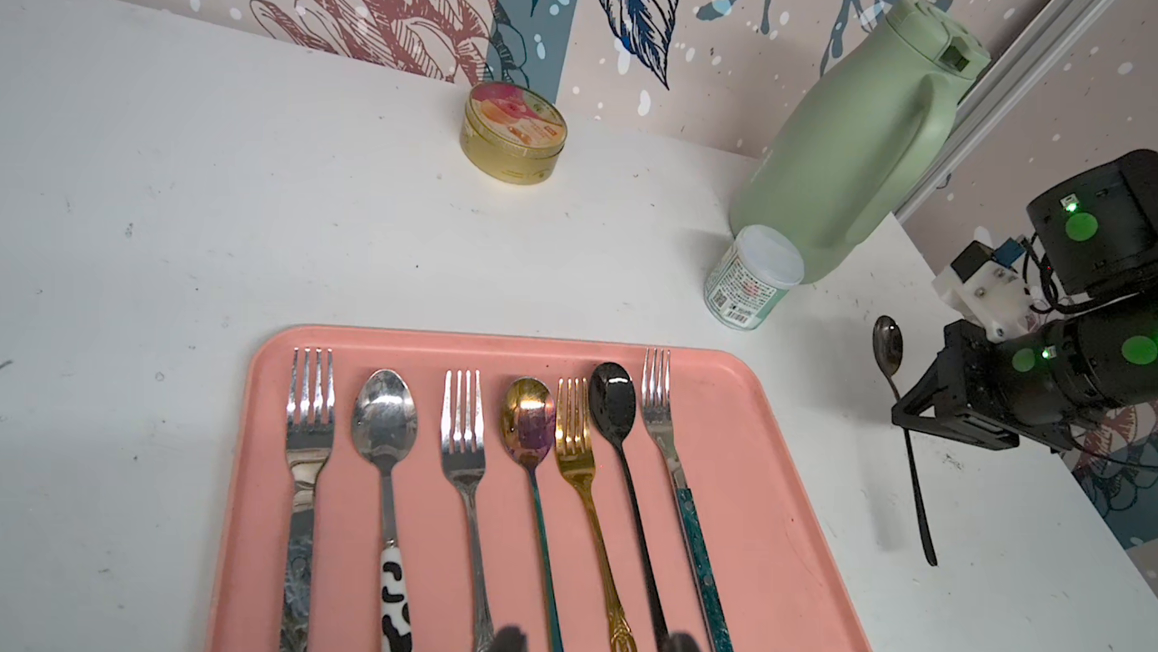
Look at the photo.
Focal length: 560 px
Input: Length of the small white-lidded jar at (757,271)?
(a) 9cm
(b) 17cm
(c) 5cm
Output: a
